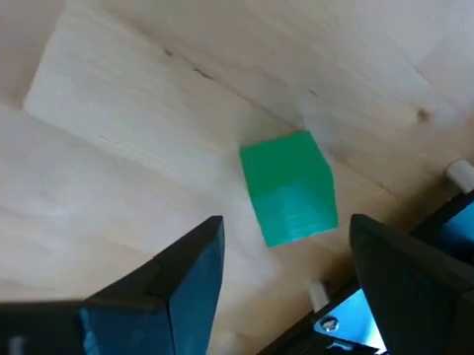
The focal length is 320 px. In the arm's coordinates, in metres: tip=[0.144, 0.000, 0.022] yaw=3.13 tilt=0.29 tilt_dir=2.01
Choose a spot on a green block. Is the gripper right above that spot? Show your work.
Green block: pixel (287, 173)
Spot straight below the gripper: (282, 204)
Error right in the picture: about 0.003 m
Error up in the picture: about 0.009 m
Picture right, in the arm's axes = (cos(yaw), sin(yaw)) = (cos(3.13), sin(3.13)) = (-1.000, 0.012)
Picture up, in the arm's axes = (-sin(yaw), cos(yaw)) = (-0.012, -1.000)
Move = error right * picture right + error up * picture up = 0.003 * (-1.000, 0.012) + 0.009 * (-0.012, -1.000) = (-0.003, -0.009) m
Goal = tip + move = (0.144, 0.000) + (-0.003, -0.009) = (0.141, -0.009) m
Length of the move = sqrt((-0.003)^2 + (-0.009)^2) = 0.009 m
Lined up (within 0.02 m)? 0.009 < 0.02, so yes
